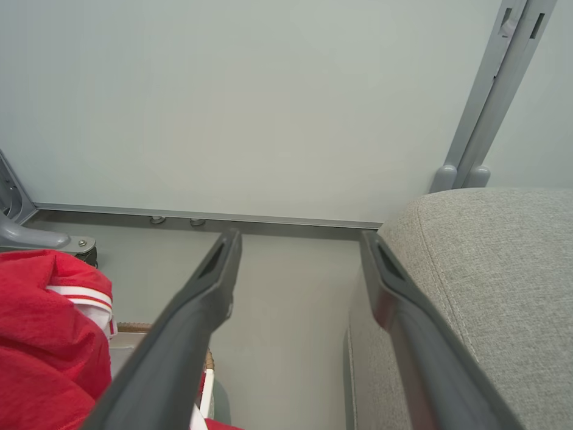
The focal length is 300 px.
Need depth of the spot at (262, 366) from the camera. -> ~499mm
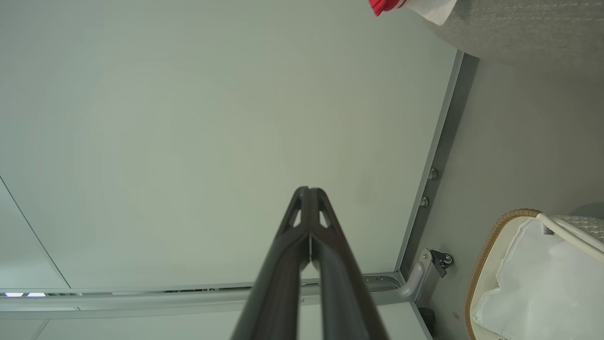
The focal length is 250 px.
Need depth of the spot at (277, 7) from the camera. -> ~514mm
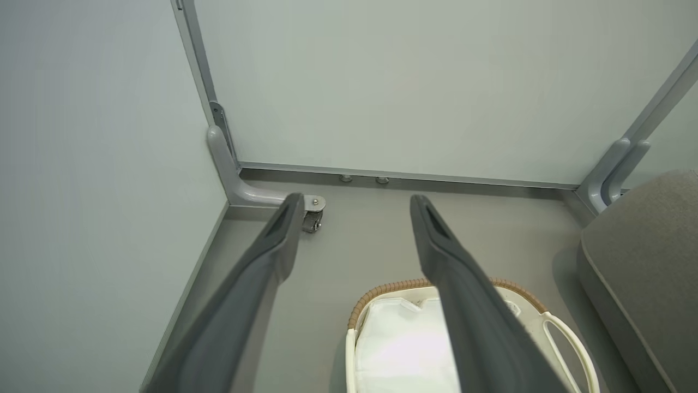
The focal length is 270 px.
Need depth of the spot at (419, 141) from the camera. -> ~624mm
